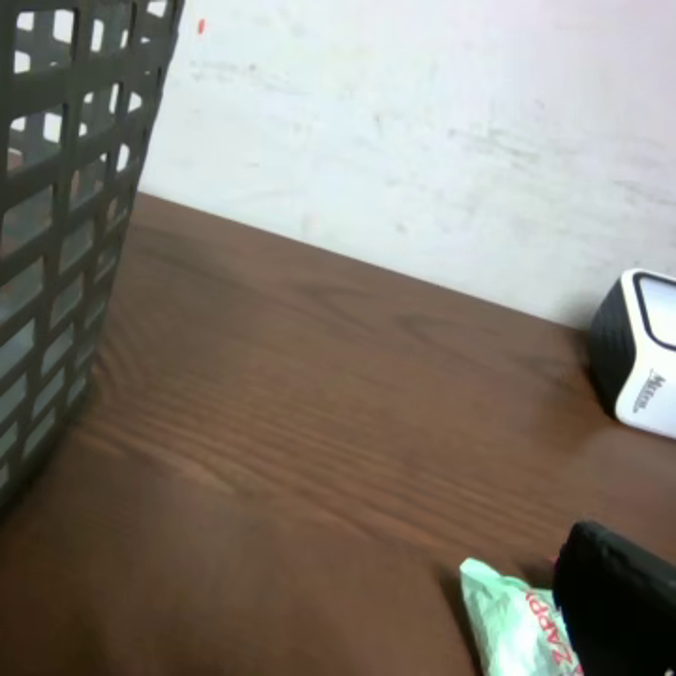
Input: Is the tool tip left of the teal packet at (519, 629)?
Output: yep
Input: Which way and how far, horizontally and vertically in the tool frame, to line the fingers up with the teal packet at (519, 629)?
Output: In gripper coordinates, pointing the fingers straight at the teal packet at (519, 629) calls for a shift of 11.1cm right and 15.6cm down.
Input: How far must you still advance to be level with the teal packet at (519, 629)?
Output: Along the gripper's pointing direction, the teal packet at (519, 629) lies ahead of the fingertips by 10.9cm.
